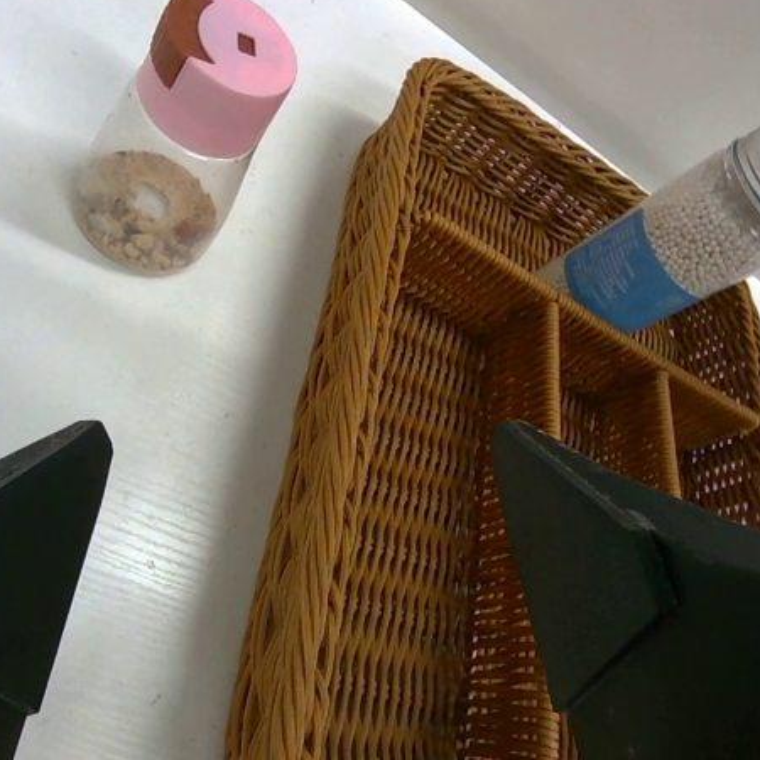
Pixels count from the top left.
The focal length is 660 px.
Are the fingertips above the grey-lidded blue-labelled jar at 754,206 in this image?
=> No.
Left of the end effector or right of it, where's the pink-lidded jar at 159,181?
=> Left.
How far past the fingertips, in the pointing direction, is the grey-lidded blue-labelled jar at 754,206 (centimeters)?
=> 15.2 cm.
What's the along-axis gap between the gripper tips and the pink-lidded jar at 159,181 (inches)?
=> 4.9 in.
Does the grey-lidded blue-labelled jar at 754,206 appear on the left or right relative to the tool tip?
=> Right.
